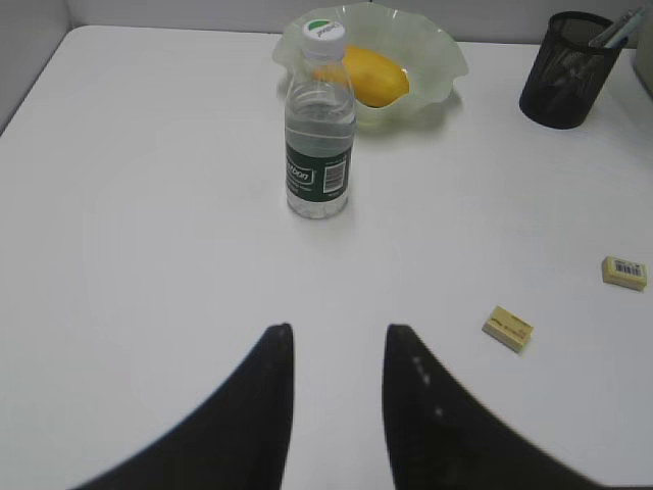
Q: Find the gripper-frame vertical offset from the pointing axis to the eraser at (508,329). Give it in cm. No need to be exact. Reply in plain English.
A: The gripper's vertical error to the eraser at (508,329), expressed in its own frame, is 14 cm down.
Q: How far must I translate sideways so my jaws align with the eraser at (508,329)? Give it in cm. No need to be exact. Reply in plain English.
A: The left/right displacement of the eraser at (508,329) relative to the tool tip is 14 cm right.
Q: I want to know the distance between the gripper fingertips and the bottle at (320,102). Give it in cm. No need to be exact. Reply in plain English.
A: The distance from the fingertips to the bottle at (320,102) is 29 cm.
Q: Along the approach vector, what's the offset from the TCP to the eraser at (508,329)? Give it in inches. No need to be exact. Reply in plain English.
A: Measured along the approach axis, the fingertips are short of the eraser at (508,329) by 9 in.
